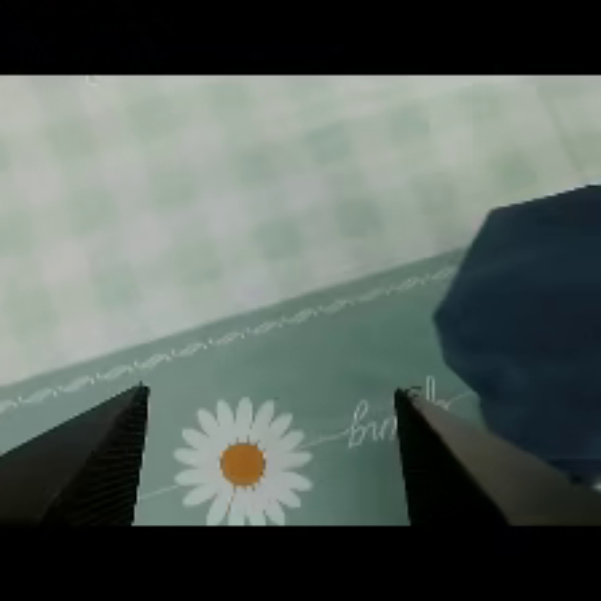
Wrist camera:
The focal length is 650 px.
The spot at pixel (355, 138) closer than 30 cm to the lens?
no
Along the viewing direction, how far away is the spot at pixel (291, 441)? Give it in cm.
55.9 cm
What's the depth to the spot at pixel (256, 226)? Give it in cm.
59.2 cm
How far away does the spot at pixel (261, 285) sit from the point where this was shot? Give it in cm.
58.2 cm
